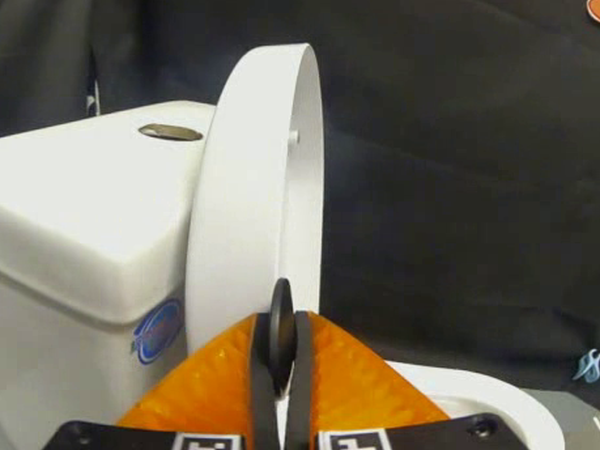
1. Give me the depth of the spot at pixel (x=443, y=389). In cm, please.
Close to 57.2 cm.
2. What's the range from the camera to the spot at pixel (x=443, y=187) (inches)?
37.6 in from the camera.
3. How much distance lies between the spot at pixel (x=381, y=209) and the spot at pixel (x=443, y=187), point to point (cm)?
They're about 15.9 cm apart.
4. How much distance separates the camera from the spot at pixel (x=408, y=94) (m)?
It's roughly 0.868 m from the lens.
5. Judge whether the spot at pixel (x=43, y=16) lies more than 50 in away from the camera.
nope
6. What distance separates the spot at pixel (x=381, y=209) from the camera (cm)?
Maybe 99.9 cm.
